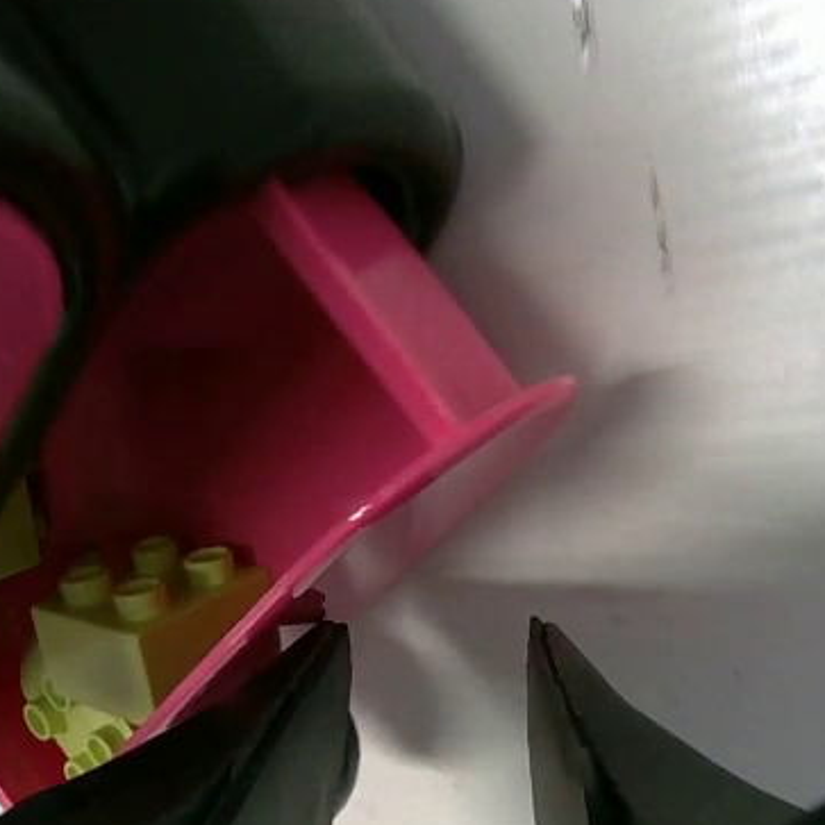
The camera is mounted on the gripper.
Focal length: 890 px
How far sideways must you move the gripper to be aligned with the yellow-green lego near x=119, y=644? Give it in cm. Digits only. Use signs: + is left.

+5.5

